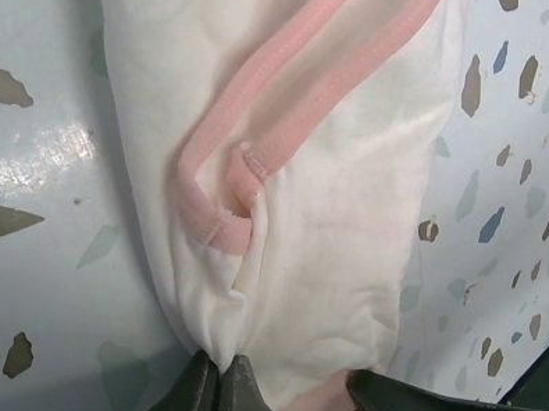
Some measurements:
The left-right offset of the fabric at <284, 68> with respect to the end effector is 1.6 cm to the right.
In the pointing direction, the distance still to close between the jaws and the fabric at <284, 68> is 3.8 cm.
